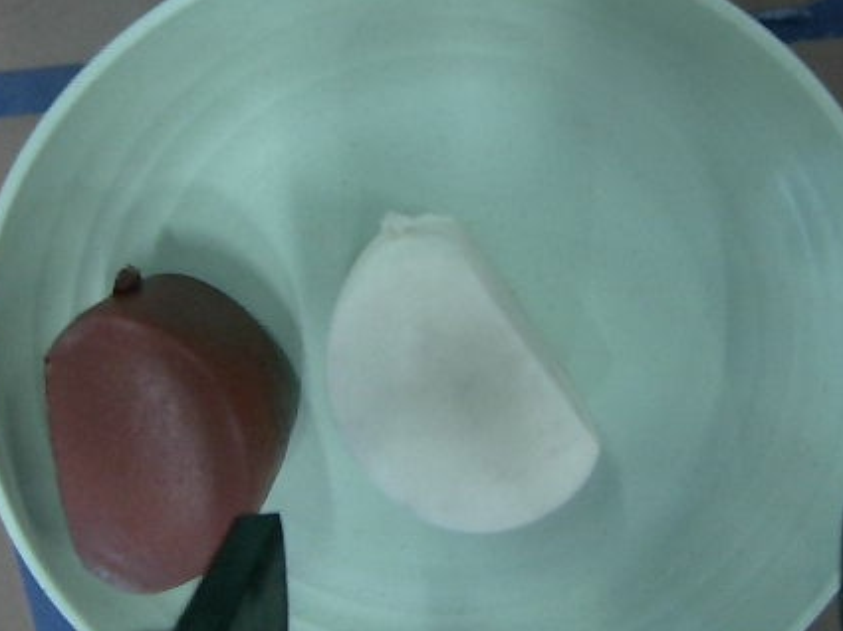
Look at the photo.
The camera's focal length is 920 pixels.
**Would turning the camera left swing it away from or toward the green plate at pixel x=721, y=163?**
Away from

**Which way would a fan aimed from the white bun at pixel x=459, y=399 at the reddish-brown bun at pixel x=163, y=453 push the air, right or left as seen by the camera?**
Left

**If the wrist turned the camera toward the green plate at pixel x=721, y=163, would it be turning right or left?**
Right

